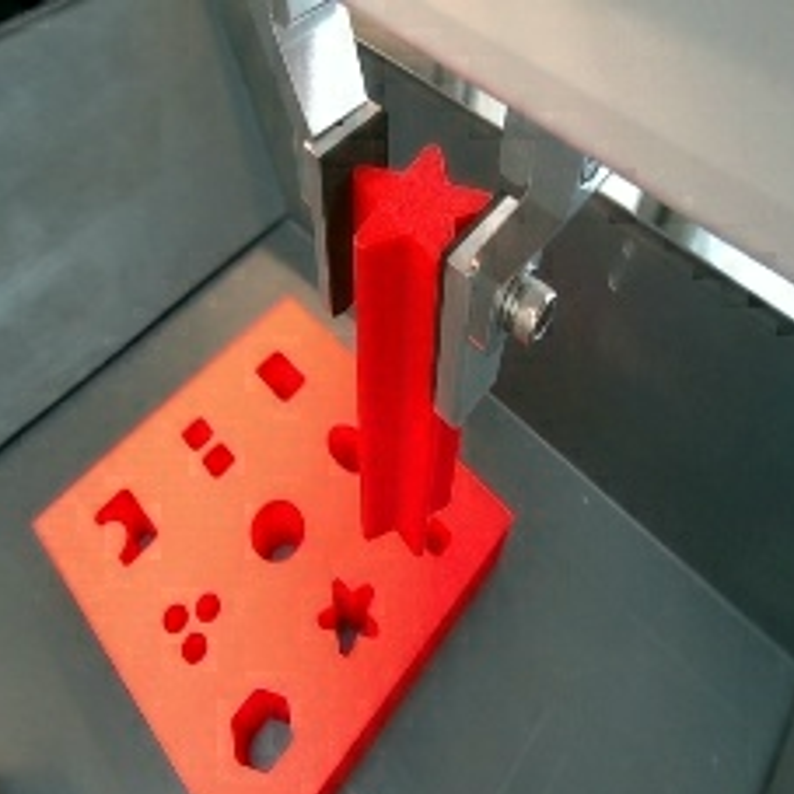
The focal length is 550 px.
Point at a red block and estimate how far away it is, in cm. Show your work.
Position in the image: (222, 561)
Edge pixels: (124, 444), (389, 709)
Span in pixels = √((389 - 124)² + (709 - 444)²) = 375 px
Actual span ≈ 23.2 cm
Distance from the camera = focal length · actual span / span in pixels = 550 · 23.2 / 375 = 34.0 cm
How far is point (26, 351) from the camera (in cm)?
44.3
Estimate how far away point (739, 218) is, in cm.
6.3
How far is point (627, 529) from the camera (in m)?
0.42
